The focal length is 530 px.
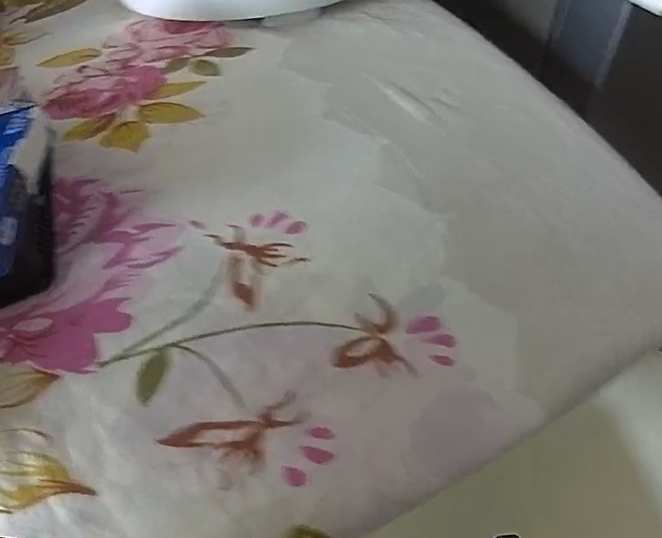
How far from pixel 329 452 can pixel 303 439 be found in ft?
0.037

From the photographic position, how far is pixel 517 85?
12.72 inches

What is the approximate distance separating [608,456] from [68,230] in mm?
378

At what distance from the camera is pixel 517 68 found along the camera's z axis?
0.336m

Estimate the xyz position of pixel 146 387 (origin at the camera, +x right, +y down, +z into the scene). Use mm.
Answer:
(-75, 47, 202)

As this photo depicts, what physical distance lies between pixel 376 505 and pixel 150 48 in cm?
33.6

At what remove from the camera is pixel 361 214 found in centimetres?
25.4

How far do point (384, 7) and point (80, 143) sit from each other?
0.244 metres

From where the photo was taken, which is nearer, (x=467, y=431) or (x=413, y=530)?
(x=467, y=431)

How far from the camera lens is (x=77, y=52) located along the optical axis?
354 mm

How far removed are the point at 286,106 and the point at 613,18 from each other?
0.929ft

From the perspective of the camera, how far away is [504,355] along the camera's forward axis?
0.213 metres

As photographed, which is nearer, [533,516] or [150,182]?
[150,182]

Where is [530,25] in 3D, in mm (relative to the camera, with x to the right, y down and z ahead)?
(197, -246, 456)

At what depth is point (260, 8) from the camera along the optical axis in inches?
13.32

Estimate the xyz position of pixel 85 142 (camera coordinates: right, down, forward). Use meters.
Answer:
(-0.143, -0.083, 0.292)

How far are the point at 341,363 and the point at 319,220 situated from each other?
7.4 centimetres

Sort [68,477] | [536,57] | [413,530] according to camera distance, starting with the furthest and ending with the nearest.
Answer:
[536,57] → [413,530] → [68,477]

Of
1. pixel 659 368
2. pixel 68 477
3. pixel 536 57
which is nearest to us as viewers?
pixel 68 477

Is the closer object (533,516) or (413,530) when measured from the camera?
(413,530)

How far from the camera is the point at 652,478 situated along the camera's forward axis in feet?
0.945

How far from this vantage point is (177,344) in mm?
214

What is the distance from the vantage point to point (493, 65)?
0.335 m
